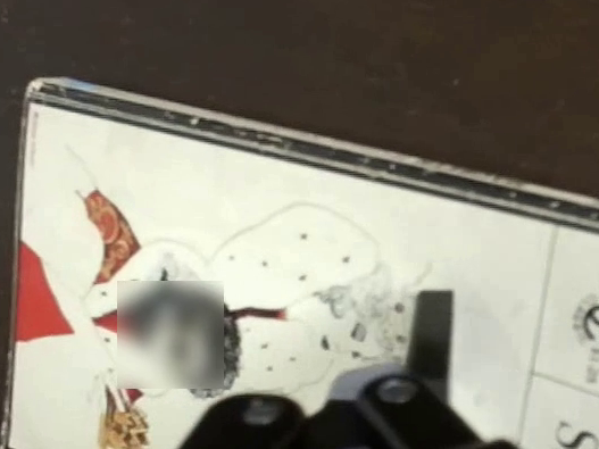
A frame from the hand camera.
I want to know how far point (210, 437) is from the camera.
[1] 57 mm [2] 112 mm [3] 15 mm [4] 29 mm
2
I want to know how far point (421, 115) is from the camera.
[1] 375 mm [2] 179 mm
2
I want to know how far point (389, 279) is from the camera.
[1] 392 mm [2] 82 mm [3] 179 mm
3
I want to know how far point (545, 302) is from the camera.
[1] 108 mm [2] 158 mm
2
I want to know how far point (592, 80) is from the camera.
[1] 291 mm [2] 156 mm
2
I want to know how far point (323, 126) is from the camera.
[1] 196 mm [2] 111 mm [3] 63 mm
1
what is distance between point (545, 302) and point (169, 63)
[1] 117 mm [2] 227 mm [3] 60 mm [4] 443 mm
1
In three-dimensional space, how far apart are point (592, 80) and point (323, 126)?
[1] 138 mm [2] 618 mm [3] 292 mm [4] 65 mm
4
